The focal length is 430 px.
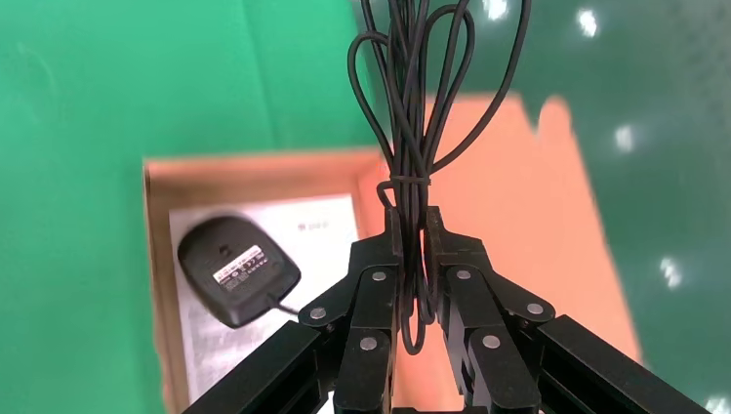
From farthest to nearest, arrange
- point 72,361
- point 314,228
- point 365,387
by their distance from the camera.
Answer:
point 314,228
point 72,361
point 365,387

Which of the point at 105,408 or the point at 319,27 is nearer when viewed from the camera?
the point at 105,408

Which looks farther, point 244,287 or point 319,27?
point 319,27

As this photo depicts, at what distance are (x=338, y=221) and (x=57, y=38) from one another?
0.790ft

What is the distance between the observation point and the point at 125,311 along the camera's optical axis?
28.4cm

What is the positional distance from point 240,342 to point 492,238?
217 mm

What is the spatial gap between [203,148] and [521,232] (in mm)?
278

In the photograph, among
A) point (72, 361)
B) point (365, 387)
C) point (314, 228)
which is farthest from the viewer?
point (314, 228)

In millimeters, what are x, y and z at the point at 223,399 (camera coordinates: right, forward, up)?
(-25, 77, -35)

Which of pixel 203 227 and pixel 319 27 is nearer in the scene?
pixel 203 227

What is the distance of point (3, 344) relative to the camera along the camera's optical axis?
0.833 ft

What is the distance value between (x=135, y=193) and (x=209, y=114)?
8.4 centimetres

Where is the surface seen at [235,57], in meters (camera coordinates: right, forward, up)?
(-0.111, 0.373, 0.128)

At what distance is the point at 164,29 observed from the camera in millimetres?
352

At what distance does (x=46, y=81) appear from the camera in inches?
11.92

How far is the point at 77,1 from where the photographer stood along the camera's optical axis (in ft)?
1.08

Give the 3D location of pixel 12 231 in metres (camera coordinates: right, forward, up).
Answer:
(-0.217, 0.270, -0.016)

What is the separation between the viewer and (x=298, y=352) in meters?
0.09

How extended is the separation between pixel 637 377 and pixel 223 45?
381 millimetres

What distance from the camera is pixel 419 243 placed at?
0.472ft

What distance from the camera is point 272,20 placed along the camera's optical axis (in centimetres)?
40.0

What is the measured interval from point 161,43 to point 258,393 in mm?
345

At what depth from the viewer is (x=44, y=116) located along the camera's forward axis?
0.30 metres
